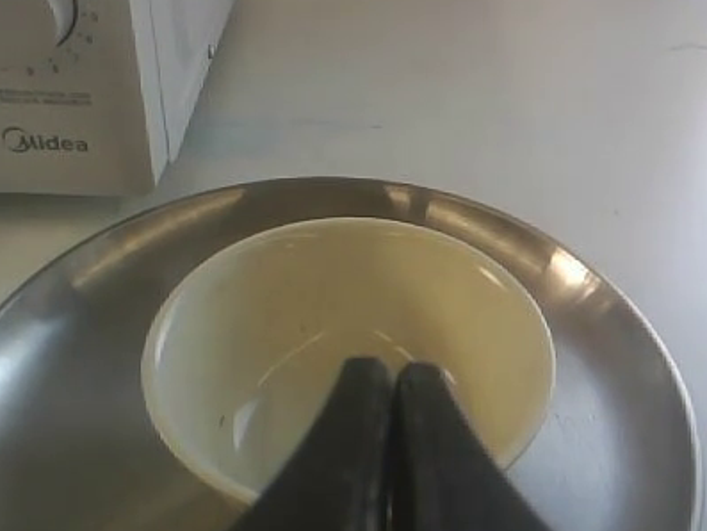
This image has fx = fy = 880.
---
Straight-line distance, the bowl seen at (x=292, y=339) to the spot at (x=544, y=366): 10.0 cm.
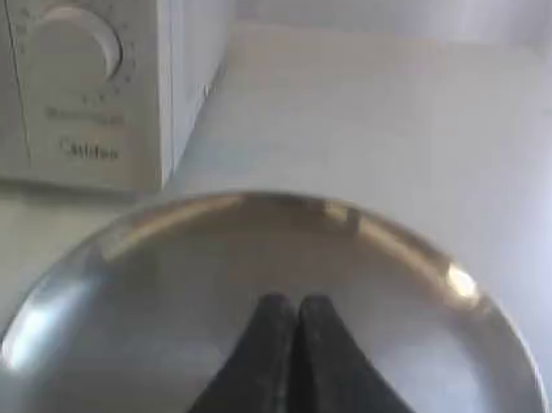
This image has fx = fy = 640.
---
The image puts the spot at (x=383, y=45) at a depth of 73.9 cm.
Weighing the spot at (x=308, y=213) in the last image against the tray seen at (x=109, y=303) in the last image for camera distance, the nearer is the tray seen at (x=109, y=303) in the last image.
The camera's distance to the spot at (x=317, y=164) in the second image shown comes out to 50.1 cm.
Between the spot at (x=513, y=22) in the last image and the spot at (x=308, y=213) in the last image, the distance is 46.6 cm.
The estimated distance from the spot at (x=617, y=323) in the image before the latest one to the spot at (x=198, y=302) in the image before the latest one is 15.8 cm.
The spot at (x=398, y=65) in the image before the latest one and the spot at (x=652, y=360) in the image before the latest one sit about 29.6 cm from each other.
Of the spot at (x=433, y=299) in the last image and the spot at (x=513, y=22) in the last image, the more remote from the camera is the spot at (x=513, y=22) in the last image.
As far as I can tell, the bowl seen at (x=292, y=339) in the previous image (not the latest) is 33.0 cm from the camera.
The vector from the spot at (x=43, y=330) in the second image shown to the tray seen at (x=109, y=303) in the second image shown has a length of 3.6 cm.
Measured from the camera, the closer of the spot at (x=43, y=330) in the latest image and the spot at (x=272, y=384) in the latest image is the spot at (x=272, y=384) in the latest image.
